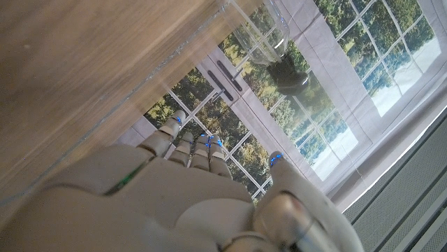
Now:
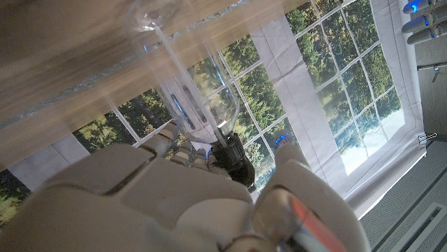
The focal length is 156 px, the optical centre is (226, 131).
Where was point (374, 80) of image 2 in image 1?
[398, 14]
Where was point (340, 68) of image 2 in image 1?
[359, 10]
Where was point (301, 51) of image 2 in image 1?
[316, 4]
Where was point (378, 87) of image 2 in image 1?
[405, 20]
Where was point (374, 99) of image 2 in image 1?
[402, 33]
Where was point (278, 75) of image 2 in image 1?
[297, 32]
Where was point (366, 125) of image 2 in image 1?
[395, 63]
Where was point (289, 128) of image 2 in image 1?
[315, 80]
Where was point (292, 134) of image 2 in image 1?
[319, 86]
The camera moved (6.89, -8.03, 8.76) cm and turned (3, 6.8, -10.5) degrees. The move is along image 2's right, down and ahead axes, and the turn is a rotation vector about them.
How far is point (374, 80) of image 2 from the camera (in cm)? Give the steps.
Same point in image 1: (398, 14)
Lens distortion: small, but non-square pixels can throw off triangulation
Depth: about 66.4 cm
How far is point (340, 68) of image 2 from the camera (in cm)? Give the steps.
Same point in image 1: (359, 10)
Lens distortion: small, but non-square pixels can throw off triangulation
Depth: about 61.0 cm
